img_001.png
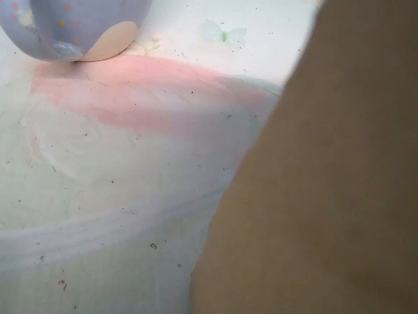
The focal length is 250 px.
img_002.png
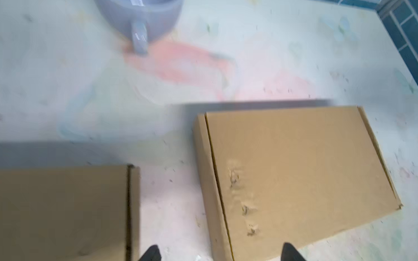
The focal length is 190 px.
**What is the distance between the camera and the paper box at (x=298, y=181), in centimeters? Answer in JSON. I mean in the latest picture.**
{"estimate_cm": 22.8}

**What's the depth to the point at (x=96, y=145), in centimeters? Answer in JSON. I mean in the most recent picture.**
{"estimate_cm": 23.5}

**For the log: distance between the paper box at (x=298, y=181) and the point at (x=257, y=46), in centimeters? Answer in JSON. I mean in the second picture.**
{"estimate_cm": 26.0}

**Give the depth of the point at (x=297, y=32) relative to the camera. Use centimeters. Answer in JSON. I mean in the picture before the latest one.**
{"estimate_cm": 27.3}

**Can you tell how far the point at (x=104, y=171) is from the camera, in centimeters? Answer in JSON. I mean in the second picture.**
{"estimate_cm": 17.8}

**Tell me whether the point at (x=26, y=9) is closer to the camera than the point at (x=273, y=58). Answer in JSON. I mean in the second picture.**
{"estimate": true}

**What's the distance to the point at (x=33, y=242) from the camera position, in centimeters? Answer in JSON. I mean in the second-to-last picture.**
{"estimate_cm": 11.3}

